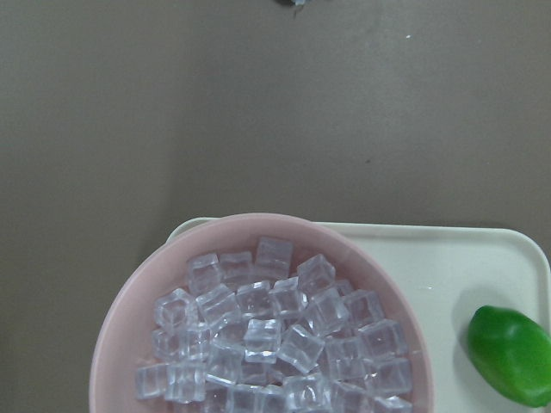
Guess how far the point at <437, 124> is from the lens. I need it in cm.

34.7 cm or so.

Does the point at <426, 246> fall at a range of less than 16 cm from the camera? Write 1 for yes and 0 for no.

0

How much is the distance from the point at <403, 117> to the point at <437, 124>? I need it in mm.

My estimate is 30 mm.

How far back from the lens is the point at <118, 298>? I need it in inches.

Approximately 9.7 in.

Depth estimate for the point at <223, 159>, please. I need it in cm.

The depth is 36.0 cm.

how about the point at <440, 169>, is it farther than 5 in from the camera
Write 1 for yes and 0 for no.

1

